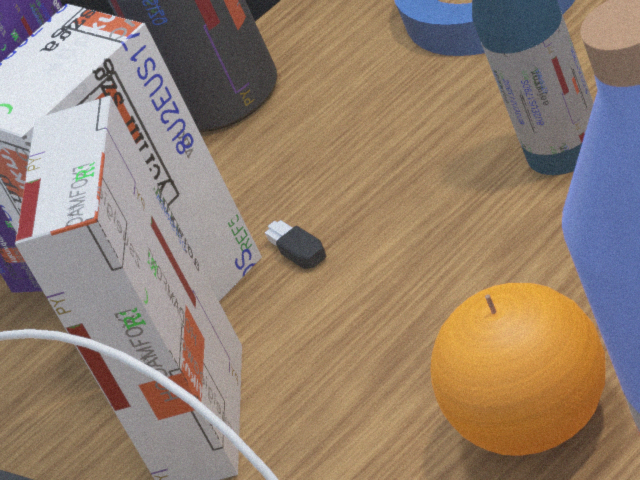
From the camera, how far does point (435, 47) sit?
1.302 meters

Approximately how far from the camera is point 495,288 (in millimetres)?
1017

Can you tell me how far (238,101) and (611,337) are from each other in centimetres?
56.8

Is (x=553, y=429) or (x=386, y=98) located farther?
(x=386, y=98)

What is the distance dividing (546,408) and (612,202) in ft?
0.854

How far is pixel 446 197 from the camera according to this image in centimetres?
119.9

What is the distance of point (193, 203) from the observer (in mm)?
1170

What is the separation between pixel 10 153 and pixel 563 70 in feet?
0.954

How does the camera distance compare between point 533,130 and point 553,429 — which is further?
point 533,130

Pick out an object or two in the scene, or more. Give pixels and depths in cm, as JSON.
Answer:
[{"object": "box", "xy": [130, 289], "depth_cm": 101.2}]

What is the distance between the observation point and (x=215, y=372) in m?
1.102

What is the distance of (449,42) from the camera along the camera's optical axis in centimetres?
129.1

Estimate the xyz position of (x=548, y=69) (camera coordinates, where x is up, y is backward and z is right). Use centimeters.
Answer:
(8.9, -113.5, 11.9)

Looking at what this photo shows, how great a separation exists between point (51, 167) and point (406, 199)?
9.91 inches

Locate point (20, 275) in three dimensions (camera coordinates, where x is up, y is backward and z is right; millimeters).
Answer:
(-21, -1262, -174)

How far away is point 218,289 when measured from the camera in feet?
3.931

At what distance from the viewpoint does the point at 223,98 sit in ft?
4.297

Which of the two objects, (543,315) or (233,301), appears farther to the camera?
(233,301)
